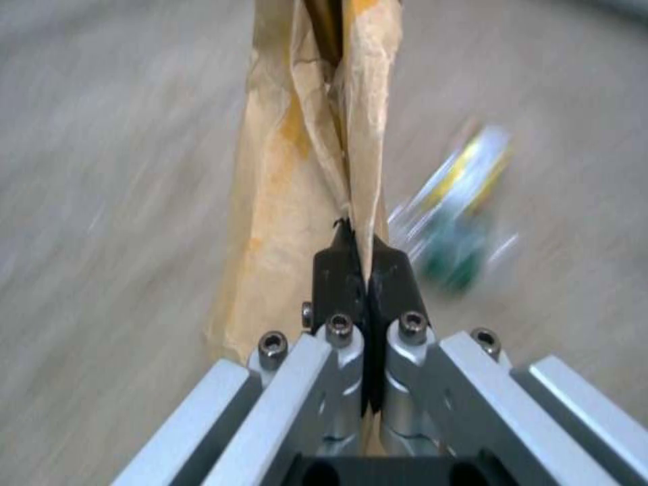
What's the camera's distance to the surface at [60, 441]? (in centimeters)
24.7 cm.

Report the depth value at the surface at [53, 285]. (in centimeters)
30.9 cm.

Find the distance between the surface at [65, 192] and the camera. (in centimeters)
36.6 cm.

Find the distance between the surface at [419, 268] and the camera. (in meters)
0.364 m.

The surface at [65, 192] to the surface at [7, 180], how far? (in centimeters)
6.4 cm.

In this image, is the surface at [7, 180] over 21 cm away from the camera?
Yes.

